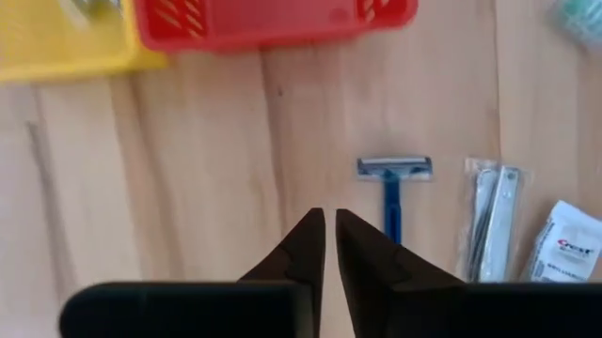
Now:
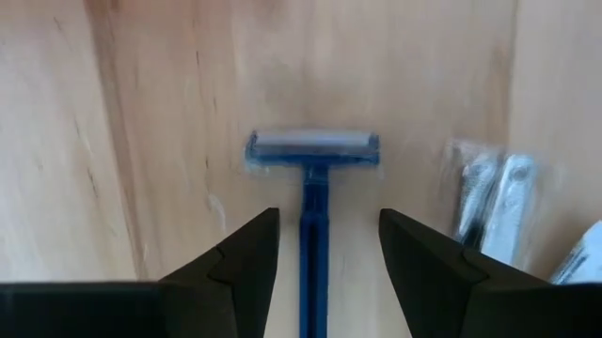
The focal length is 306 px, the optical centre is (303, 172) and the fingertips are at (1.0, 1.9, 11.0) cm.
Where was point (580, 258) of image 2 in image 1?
[551, 224]
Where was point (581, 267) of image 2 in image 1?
[552, 229]
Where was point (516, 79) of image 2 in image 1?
[503, 122]
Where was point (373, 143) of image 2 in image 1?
[428, 161]
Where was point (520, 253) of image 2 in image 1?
[515, 224]
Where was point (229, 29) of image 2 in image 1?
[341, 103]
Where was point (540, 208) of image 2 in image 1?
[524, 196]
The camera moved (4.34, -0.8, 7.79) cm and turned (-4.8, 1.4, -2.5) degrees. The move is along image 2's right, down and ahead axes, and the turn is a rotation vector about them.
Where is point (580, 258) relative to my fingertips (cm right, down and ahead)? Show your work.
In image 1: (551, 224)
Lens distortion: small
Without the rotation = (551, 224) rotated by (4.8, -1.4, 2.5) degrees = (534, 207)
Disparity in y = 207 - 258 = -51 px
Pixels from centre = 207 - 172 = 35 px
Depth = (focal length * move down - pixels from centre * move ahead) / disparity = (306 * (-0.8) - 35 * 7.79) / (-51) = (-244.8 - 272.65) / (-51) = -517.45 / (-51) = 10.1 cm
Right of the camera ~ 9.3 cm
Down from the camera ~ 2.9 cm
Offset = (right, down, depth) - fingertips = (9.3, 2.9, 10.1) - (1.0, 1.9, 11.0) = (8.3, 1.0, -0.9) cm
Between the fingers? no
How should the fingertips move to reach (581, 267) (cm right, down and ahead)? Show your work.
In image 1: (552, 229)
Lens distortion: small
Without the rotation = (552, 229) rotated by (4.8, -1.4, 2.5) degrees = (535, 212)
Disparity in y = 212 - 267 = -55 px
Pixels from centre = 212 - 172 = 40 px
Depth = (focal length * move down - pixels from centre * move ahead) / disparity = (306 * (-0.8) - 40 * 7.79) / (-55) = (-244.8 - 311.6) / (-55) = -556.4 / (-55) = 10.1 cm
Right of the camera = (x - centre x) * depth / focal length = (581 - 303) * 10.1 / 306 = 9.2 cm
Down from the camera = (y - centre y) * depth / focal length = (267 - 172) * 10.1 / 306 = 3.1 cm
Offset = (right, down, depth) - fingertips = (9.2, 3.1, 10.1) - (1.0, 1.9, 11.0) = (8.2, 1.2, -0.9) cm
Between the fingers? no
